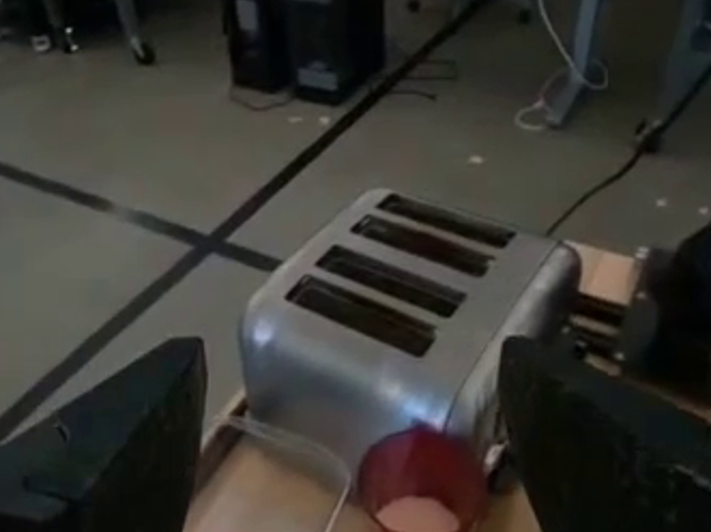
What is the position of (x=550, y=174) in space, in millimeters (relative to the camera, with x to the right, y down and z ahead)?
(717, -339, 2626)

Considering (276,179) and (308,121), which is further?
(308,121)

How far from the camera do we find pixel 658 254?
0.829 meters

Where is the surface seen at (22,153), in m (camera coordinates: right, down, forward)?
(-1.465, -0.496, 2.938)

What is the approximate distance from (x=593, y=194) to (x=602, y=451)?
8.461 ft

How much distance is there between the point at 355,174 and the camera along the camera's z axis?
2.701 metres

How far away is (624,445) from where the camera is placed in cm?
7.7

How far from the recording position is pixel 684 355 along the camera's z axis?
738 millimetres

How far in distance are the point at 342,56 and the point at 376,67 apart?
354mm

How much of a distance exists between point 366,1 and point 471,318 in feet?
9.399

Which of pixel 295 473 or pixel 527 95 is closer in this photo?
pixel 295 473

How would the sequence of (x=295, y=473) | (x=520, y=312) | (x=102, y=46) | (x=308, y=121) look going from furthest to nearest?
(x=102, y=46) > (x=308, y=121) > (x=295, y=473) > (x=520, y=312)

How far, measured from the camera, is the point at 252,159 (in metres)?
2.822

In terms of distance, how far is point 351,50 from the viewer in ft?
10.360

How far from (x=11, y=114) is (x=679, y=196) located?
2920 mm

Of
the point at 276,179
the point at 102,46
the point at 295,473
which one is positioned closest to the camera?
the point at 295,473

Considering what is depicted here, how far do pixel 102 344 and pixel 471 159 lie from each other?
1543 mm

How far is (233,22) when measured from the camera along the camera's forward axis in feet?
10.603

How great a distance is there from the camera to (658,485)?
0.072 meters

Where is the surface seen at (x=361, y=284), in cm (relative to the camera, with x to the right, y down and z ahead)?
(0.4, 1.6, 62.3)

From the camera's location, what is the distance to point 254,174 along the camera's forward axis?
2.732 meters

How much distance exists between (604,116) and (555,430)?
3.082 metres

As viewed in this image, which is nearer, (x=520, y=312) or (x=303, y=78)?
(x=520, y=312)
